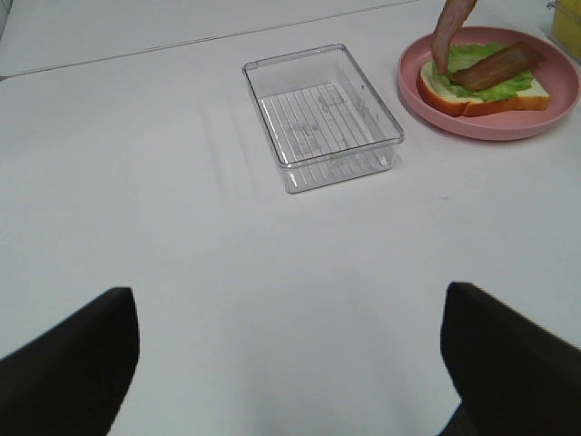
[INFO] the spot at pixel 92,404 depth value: 9.5 cm.
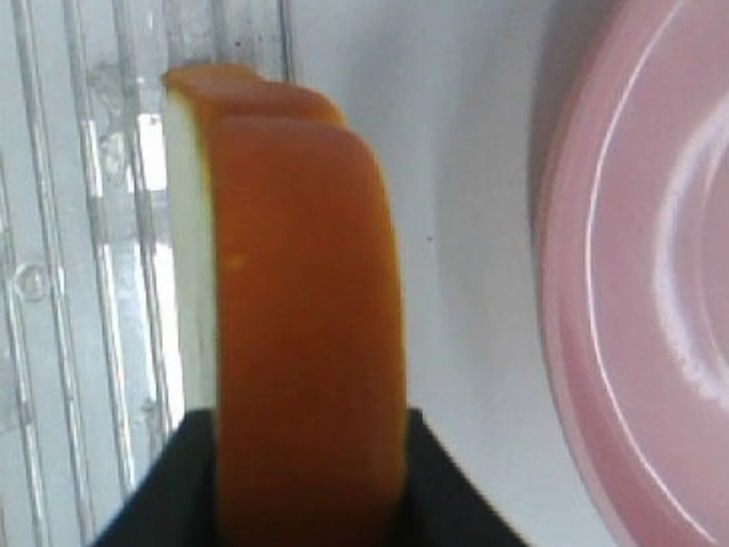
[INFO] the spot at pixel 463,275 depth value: 23.5 cm.
